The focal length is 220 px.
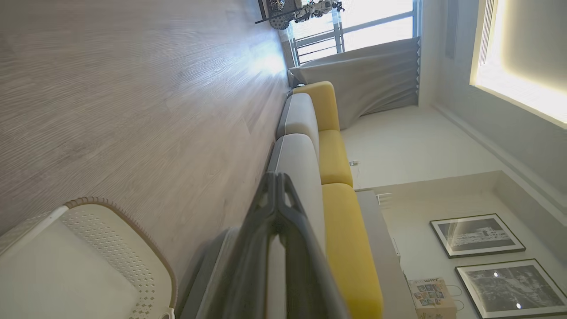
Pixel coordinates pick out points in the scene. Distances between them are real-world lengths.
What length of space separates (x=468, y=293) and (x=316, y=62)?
3.122m

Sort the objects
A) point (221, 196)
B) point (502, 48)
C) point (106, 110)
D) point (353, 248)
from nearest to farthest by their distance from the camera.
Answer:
point (106, 110) → point (221, 196) → point (353, 248) → point (502, 48)

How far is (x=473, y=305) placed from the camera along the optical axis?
146.7 cm

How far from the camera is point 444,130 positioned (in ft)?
9.621

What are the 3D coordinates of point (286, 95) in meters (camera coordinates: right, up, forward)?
(0.071, 0.781, 2.938)

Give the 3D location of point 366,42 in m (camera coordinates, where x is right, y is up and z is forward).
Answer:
(1.385, 1.789, 3.483)

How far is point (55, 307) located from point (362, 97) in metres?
3.721

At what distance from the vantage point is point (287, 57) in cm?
333.4

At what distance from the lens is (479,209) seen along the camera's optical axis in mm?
2116

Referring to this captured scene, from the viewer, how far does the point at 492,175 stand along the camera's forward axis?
2.184 metres

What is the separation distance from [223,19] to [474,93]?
326.9 cm

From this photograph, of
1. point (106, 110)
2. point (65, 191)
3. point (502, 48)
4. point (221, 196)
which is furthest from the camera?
point (502, 48)

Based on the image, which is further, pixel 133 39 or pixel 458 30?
pixel 458 30

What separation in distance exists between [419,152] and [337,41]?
7.023 feet

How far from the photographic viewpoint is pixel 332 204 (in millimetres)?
1810

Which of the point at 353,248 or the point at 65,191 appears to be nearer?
the point at 65,191

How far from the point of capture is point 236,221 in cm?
102.6

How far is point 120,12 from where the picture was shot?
58.2cm

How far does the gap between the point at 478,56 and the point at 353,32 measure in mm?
1713

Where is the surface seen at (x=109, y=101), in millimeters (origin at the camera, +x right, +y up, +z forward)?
(-420, 125, 517)

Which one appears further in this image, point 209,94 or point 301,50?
point 301,50

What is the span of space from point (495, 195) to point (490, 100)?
3.894 ft

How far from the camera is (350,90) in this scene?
3388 millimetres
